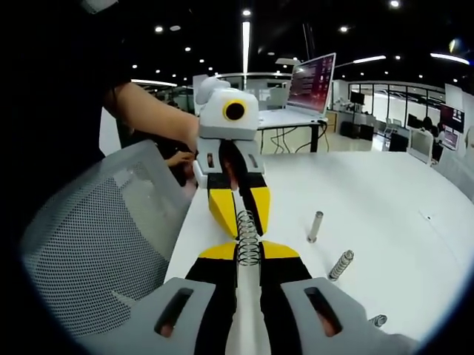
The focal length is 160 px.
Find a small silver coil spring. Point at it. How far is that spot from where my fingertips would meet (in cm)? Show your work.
Where the fingertips would meet: pixel (247, 245), depth ≈ 12.5 cm
Small silver coil spring: pixel (247, 249), depth ≈ 11.1 cm
Forward = object depth − fingertip depth = 11.1 − 12.5 = -1.4 cm
Right of the fingertips ≈ 0.0 cm
Down from the fingertips ≈ -0.4 cm
Total distance = √(forward² + right² + down²) = √((-1.4)² + 0.0² + (-0.4)²) = 1.5 cm
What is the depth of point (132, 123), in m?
0.274
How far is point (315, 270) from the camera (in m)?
0.173
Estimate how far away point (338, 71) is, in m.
3.930
